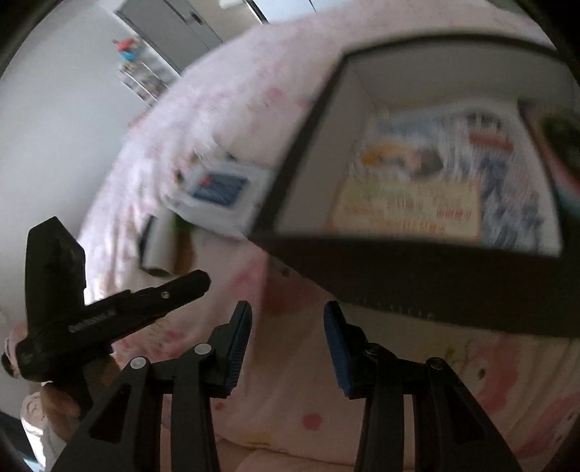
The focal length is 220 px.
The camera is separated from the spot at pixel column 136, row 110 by 166.3 cm.
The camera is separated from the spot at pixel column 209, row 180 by 25.6 cm.
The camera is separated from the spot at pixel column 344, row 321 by 9.6 cm.
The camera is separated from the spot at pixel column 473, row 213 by 9.8 cm.
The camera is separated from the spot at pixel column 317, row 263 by 10.3 cm.
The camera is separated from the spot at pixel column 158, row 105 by 87.2 cm.
